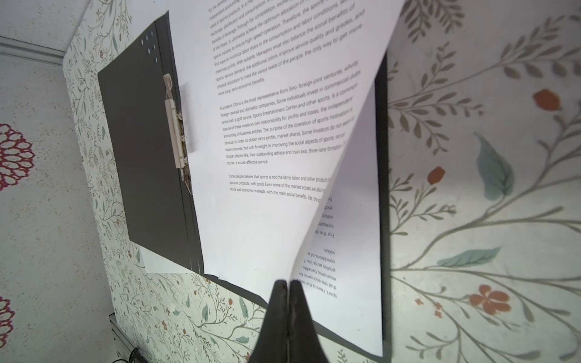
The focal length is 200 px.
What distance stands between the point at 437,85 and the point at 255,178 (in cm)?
14.6

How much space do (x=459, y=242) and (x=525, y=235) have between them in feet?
0.084

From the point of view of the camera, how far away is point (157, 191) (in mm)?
313

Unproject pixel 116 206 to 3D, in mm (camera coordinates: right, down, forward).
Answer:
(-382, 62, 448)

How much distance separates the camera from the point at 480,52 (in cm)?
9.8

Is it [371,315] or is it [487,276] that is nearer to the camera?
[487,276]

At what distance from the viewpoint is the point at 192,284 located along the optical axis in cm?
29.9

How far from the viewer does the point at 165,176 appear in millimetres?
291

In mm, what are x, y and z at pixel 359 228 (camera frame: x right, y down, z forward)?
(49, 34, 140)

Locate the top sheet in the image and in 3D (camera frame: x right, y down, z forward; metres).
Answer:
(282, 125), at (-0.005, -0.039, 0.165)

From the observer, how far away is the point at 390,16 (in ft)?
0.382

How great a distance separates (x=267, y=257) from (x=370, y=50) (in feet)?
0.579

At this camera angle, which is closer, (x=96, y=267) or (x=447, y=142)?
(x=447, y=142)

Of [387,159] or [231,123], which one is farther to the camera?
[231,123]

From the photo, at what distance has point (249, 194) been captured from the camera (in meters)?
0.197

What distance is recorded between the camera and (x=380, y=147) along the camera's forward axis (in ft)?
0.418

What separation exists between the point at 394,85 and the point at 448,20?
0.035 metres

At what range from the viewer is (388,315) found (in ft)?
0.460
